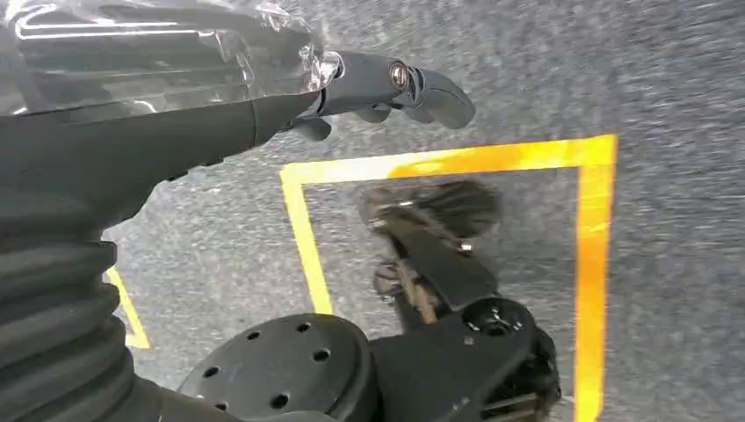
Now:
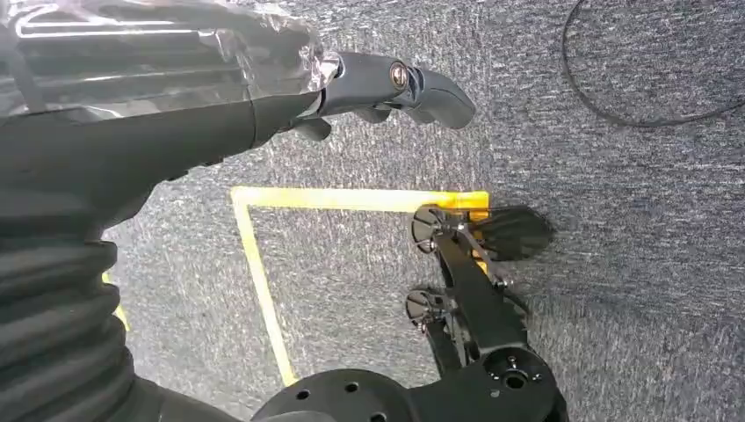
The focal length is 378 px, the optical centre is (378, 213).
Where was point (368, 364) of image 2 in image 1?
hidden
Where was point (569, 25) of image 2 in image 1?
out of view
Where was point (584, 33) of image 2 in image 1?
out of view
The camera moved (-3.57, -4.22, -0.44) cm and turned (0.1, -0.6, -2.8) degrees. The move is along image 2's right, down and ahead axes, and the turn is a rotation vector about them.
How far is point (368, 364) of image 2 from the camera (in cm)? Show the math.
Match in image 1: hidden, so can't triangulate
Estimated depth ≈ 78.1 cm
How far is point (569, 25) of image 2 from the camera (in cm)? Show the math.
Match in image 1: out of view, so can't triangulate
Estimated depth ≈ 43.1 cm
